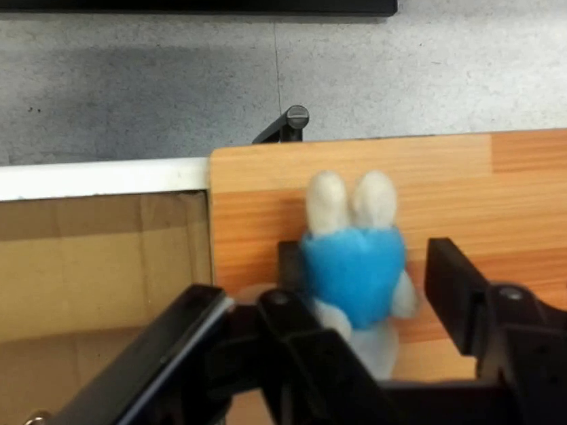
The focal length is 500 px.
Q: how far apart point (89, 244) and the sink basin @ (25, 278)
A: 1.4 inches
Q: Tell me the distance between point (407, 138) and point (153, 423).
A: 5.3 inches
Q: How much distance separates the camera from the sink basin @ (25, 278)?
A: 9.8 inches
